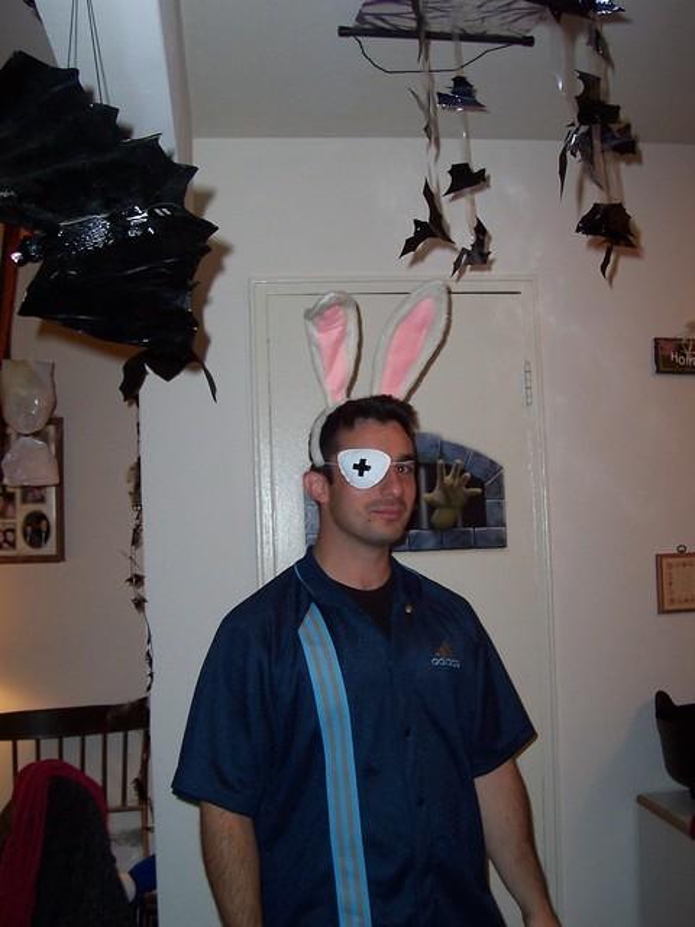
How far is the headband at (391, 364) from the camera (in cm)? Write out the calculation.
Edge pixels: (322, 296), (322, 464)
Physical span: about 28.4 cm
Apparent span = 464 - 296 = 168 px
Focal length: about 990 px
Distance from the camera = focal length * physical span / apparent span = 990 * 28.4 / 168 = 167.4 cm
